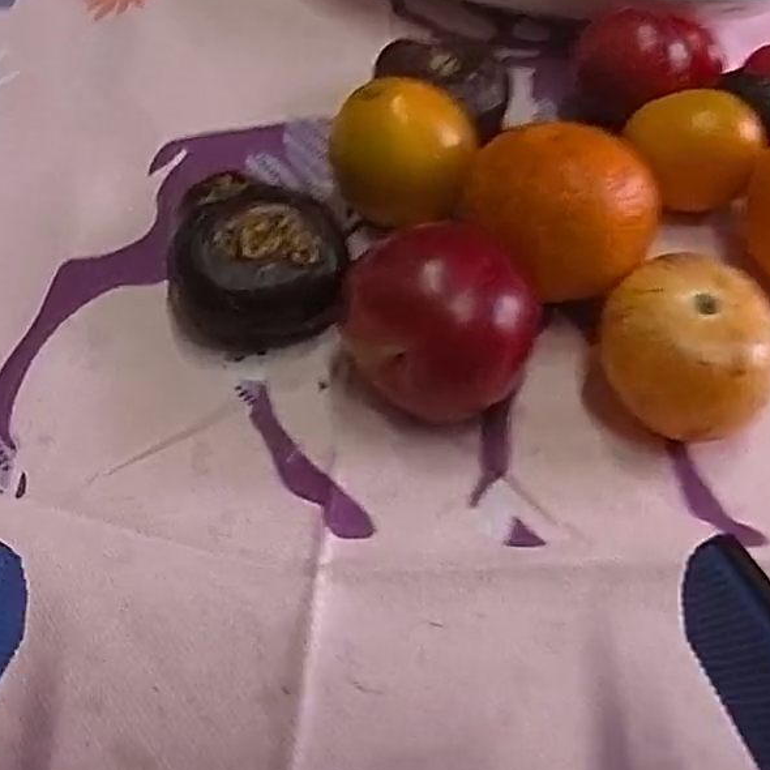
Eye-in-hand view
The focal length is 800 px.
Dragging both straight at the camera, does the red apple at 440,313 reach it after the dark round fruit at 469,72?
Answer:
No
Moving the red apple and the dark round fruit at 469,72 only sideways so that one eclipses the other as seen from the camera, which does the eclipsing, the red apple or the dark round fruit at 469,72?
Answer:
The red apple
